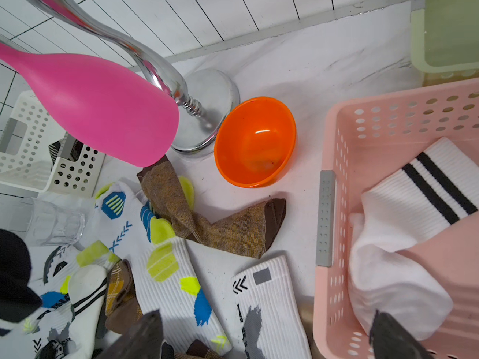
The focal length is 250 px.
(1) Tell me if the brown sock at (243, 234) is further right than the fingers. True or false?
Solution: False
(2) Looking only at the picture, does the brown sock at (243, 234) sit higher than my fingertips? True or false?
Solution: True.
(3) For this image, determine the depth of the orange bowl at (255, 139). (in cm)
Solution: Estimated at 33.9 centimetres.
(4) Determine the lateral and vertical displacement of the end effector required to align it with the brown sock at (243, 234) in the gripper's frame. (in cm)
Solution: Shift 3.1 centimetres left and 10.1 centimetres down.
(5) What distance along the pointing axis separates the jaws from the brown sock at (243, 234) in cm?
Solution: It's 18.9 centimetres.
